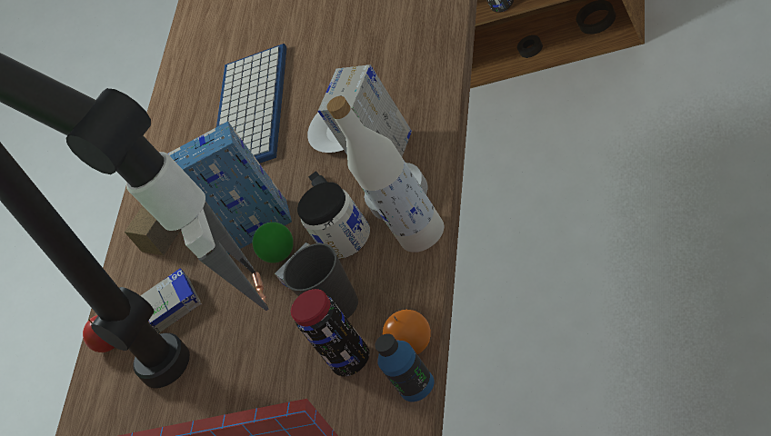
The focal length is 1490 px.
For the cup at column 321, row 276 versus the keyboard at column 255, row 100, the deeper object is the keyboard.
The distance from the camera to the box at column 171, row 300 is 2.5 meters.
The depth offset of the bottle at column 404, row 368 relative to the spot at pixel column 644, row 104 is -1.4 meters.
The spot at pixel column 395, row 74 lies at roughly 2.6 meters from the camera.
